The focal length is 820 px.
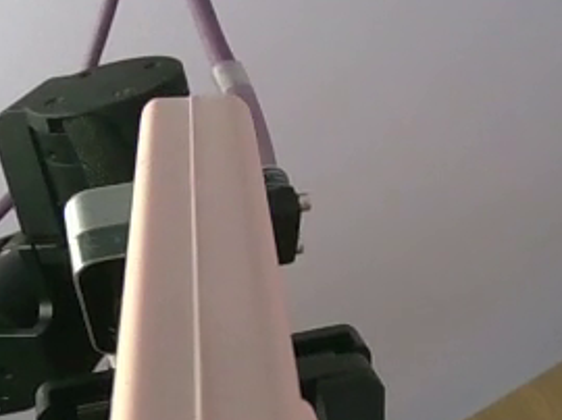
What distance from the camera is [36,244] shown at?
0.311 m

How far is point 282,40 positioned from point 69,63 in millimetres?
180

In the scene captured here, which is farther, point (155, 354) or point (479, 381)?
point (479, 381)

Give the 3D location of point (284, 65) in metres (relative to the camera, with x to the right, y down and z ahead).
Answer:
(0.001, -0.120, 0.716)

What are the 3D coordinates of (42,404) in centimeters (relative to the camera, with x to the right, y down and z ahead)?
(-7.0, 5.7, 23.0)

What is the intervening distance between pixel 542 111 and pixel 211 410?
73.0 centimetres

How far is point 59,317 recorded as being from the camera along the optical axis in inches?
12.22

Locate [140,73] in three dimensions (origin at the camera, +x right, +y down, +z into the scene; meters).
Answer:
(-0.051, -0.048, 0.299)

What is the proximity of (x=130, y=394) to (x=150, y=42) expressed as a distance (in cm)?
66.6

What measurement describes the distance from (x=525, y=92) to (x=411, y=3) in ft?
0.419

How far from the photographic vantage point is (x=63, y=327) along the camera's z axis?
12.26 inches

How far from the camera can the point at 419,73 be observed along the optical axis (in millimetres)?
727

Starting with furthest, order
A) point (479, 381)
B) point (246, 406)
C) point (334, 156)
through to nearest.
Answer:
point (479, 381)
point (334, 156)
point (246, 406)

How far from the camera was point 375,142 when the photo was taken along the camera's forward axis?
73.9 cm

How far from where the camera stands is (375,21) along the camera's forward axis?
0.713 m

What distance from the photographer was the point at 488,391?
81.0 centimetres

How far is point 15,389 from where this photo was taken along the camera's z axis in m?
0.324

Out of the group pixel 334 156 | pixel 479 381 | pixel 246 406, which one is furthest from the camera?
pixel 479 381

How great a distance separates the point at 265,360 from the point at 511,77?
0.709m

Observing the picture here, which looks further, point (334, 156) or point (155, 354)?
point (334, 156)

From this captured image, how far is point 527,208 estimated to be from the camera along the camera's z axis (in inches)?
30.15

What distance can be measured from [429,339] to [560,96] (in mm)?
248
